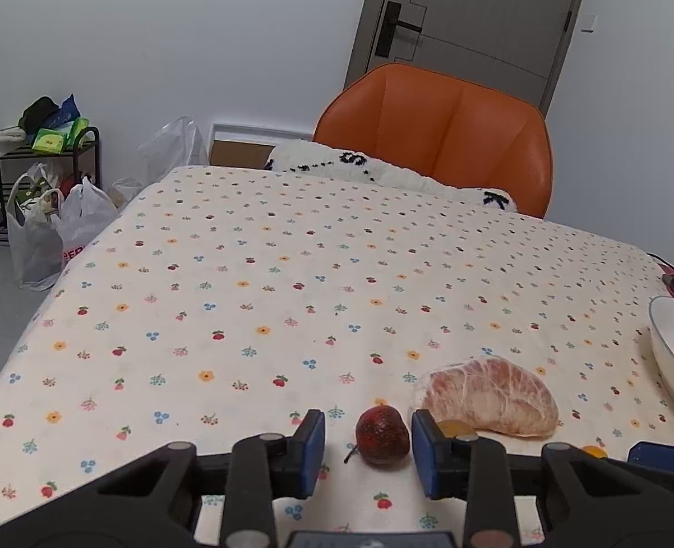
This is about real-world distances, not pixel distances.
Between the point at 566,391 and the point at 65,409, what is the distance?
28.8cm

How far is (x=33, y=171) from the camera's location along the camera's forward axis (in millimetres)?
1332

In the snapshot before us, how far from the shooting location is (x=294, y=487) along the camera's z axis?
0.322 feet

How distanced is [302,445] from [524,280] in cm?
31.3

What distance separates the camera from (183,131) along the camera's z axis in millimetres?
1368

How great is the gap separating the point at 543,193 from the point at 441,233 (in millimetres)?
406

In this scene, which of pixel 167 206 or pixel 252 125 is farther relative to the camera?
pixel 252 125

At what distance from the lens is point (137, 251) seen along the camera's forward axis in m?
0.28

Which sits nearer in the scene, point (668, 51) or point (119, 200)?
point (668, 51)

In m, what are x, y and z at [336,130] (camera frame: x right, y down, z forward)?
(-0.005, -0.287, 0.802)

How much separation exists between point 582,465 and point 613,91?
63.92 inches

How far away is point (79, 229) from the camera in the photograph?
120.0cm

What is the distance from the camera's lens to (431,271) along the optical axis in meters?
0.33

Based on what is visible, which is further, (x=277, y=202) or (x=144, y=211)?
(x=277, y=202)

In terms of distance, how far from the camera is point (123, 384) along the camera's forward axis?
181mm

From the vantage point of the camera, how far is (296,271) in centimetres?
29.9

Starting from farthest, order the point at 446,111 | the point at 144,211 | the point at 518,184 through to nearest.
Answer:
the point at 446,111 → the point at 518,184 → the point at 144,211

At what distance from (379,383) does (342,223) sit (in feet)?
0.66

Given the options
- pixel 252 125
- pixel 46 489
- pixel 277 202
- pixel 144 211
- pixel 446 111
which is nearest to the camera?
pixel 46 489

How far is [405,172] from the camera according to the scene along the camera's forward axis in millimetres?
765

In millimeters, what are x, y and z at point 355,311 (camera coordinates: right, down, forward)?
(12, 24, 268)

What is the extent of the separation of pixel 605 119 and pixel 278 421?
5.225ft

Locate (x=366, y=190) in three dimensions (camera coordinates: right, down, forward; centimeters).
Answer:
(3.3, -9.7, 47.9)
